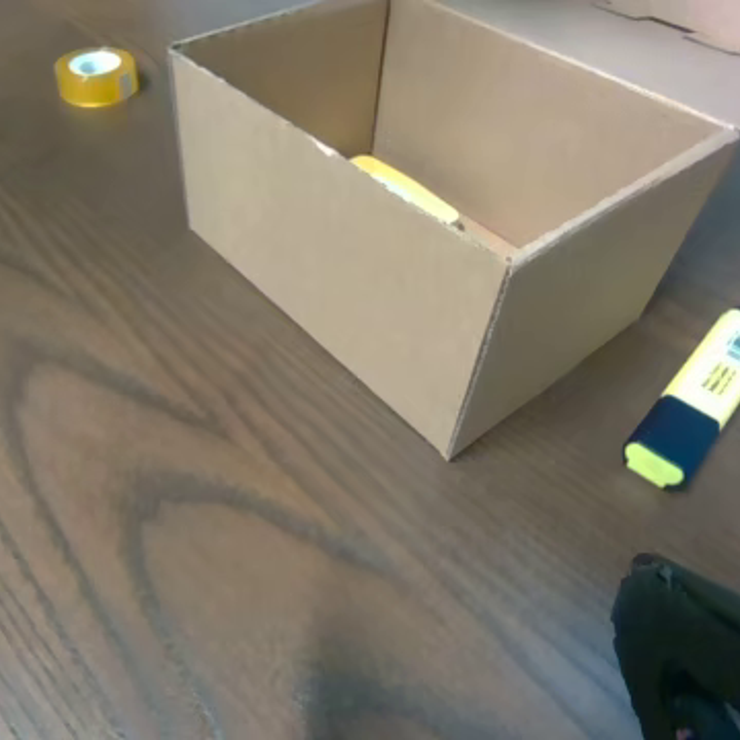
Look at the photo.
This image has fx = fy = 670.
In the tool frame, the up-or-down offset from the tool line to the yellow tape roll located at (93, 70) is 67 mm up.
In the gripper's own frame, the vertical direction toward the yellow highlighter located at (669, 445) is down.
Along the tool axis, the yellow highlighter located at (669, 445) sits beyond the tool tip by 147 mm.
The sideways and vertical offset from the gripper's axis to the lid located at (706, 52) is 199 mm right and 77 mm up.
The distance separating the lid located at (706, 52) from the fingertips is 352 mm.
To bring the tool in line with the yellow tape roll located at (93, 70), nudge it left.
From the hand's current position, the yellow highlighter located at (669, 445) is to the right.
